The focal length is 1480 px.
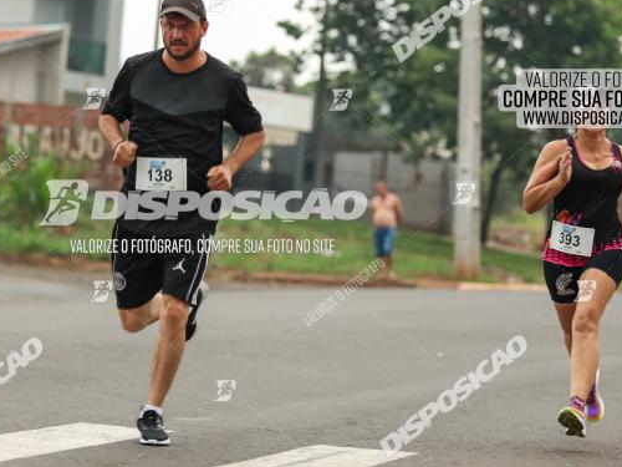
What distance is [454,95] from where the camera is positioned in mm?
37568

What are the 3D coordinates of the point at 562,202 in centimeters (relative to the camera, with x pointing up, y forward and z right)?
(18, 872, 146)

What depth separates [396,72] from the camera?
1598 inches

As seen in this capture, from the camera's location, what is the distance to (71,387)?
981 cm

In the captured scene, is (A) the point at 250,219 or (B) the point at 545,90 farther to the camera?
(A) the point at 250,219

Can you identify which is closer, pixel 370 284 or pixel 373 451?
pixel 373 451

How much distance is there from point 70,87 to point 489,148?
12392mm

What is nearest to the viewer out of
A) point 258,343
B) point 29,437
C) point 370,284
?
point 29,437

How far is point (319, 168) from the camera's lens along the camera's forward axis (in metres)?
44.7

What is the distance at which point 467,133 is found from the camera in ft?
93.5

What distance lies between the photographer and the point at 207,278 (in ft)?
78.0

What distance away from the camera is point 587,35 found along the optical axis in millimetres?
37645

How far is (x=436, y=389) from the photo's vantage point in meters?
11.0

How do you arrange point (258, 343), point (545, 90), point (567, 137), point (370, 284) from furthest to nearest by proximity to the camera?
point (370, 284)
point (545, 90)
point (258, 343)
point (567, 137)

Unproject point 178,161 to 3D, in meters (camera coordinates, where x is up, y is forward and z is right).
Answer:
(0.37, 7.60, -0.68)

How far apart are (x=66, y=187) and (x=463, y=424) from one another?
61.7 ft

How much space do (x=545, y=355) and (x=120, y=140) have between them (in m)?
7.51

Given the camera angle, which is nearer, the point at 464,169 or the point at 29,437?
the point at 29,437

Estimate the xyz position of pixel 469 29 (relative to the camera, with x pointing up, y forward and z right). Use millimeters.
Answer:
(3840, 28133, 2978)

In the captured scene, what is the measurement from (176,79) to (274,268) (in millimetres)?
18925

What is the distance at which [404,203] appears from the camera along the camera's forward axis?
46.0 meters

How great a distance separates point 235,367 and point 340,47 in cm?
3175

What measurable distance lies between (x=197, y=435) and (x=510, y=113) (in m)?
30.1
